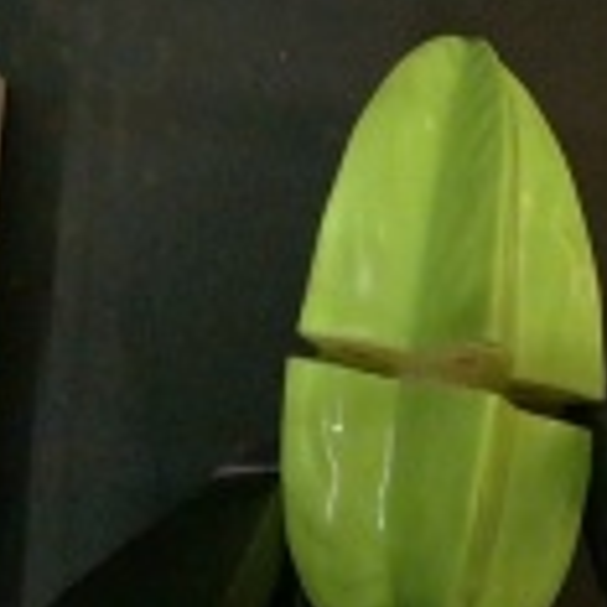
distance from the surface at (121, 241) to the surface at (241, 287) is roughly twenty-three millimetres
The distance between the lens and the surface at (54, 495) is one hundred sixty-two millimetres.
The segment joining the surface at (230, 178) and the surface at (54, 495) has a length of fifty-six millimetres.
